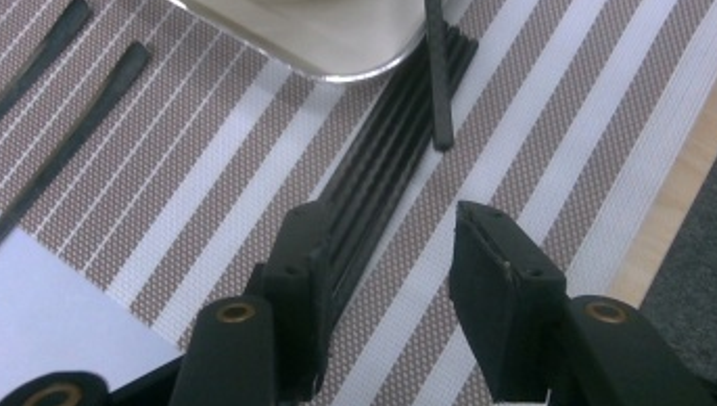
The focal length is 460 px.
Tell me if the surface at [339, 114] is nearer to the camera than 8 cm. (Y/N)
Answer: N.
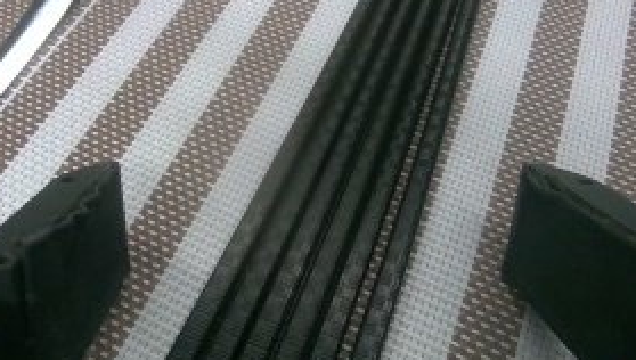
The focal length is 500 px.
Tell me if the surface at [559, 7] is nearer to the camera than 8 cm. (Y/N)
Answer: N.
